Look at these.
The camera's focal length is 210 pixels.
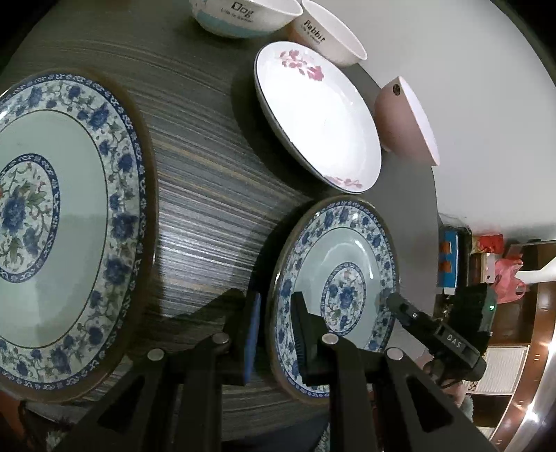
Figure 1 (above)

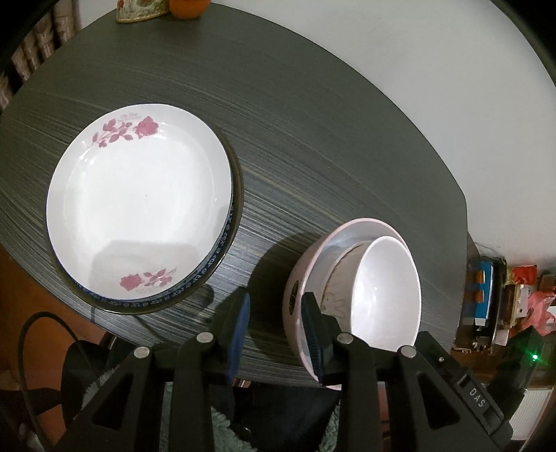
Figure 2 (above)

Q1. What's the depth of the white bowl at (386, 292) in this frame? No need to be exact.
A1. 16 centimeters.

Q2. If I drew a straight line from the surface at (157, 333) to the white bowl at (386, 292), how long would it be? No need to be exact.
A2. 20 centimeters.

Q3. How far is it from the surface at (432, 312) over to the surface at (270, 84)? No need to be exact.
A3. 45 centimeters.

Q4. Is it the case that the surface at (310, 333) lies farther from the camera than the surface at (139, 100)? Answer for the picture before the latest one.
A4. No.

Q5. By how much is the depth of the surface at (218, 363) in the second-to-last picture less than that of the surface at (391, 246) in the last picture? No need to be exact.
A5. 8 centimeters.

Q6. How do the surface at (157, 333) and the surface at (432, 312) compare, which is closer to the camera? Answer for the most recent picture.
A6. The surface at (157, 333).

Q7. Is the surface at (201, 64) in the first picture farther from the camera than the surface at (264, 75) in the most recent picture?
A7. No.

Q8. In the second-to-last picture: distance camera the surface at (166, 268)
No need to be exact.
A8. 12 centimeters.

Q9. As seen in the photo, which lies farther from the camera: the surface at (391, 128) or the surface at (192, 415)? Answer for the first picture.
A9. The surface at (391, 128).

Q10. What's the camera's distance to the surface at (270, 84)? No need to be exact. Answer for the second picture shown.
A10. 23 centimeters.

